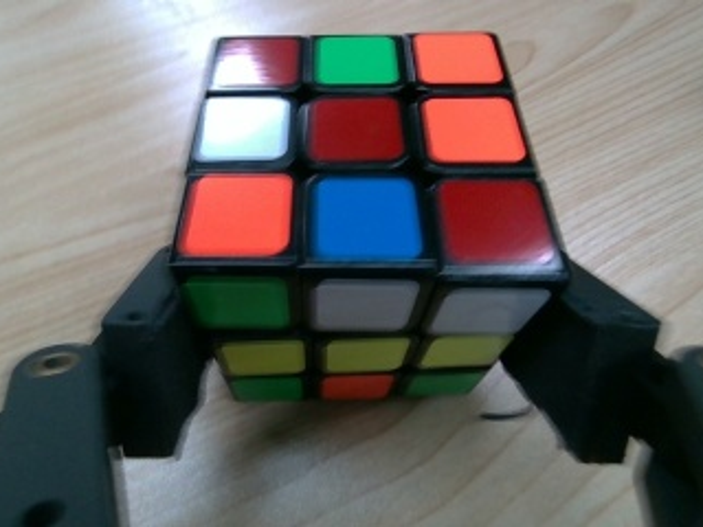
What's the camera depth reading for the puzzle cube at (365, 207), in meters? 0.068 m
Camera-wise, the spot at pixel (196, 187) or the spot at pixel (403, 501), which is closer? The spot at pixel (196, 187)
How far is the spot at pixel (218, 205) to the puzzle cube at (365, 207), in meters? 0.021 m
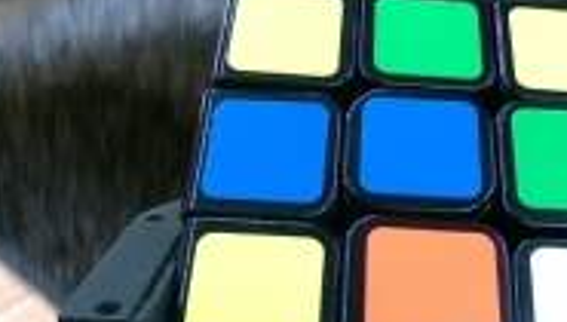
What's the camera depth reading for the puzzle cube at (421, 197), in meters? 0.088 m
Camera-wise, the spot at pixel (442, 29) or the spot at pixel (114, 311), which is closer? The spot at pixel (114, 311)
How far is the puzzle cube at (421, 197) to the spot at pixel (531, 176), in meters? 0.015 m
